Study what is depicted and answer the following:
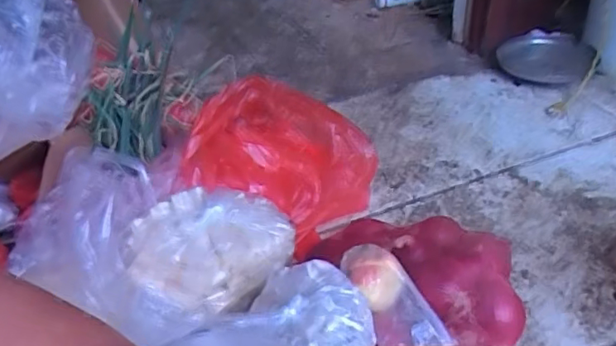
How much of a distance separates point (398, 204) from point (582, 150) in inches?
15.68

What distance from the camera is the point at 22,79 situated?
723 millimetres

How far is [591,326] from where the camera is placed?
81.1 centimetres

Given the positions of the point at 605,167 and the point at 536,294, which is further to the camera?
the point at 605,167

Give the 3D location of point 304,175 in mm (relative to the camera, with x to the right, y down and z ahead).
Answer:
(-7, 5, 992)

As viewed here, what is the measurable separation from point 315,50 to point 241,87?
540mm

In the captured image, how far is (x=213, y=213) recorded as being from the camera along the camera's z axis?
31.60 inches

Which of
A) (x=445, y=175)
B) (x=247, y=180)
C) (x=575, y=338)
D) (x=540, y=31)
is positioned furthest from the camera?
(x=540, y=31)

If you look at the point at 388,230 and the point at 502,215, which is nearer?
the point at 388,230

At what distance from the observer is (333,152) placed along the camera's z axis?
1012mm

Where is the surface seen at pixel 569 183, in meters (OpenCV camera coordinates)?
(0.487, 0.019, 1.038)

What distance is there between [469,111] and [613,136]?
0.945ft

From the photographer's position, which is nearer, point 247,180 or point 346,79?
point 247,180

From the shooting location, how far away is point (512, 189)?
103.8 cm

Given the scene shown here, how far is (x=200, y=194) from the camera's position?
83.9 cm

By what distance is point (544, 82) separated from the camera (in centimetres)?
127.7

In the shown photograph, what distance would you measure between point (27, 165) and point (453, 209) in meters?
0.74

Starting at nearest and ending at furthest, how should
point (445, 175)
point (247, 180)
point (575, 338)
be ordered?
point (575, 338) → point (247, 180) → point (445, 175)

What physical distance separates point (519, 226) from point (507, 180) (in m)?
0.12

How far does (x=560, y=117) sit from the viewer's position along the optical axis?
117.2 cm

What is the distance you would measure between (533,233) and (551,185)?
13.1 centimetres

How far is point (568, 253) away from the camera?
90.8 cm

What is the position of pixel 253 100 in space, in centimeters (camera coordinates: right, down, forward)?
(-10.3, -13.8, 105.9)
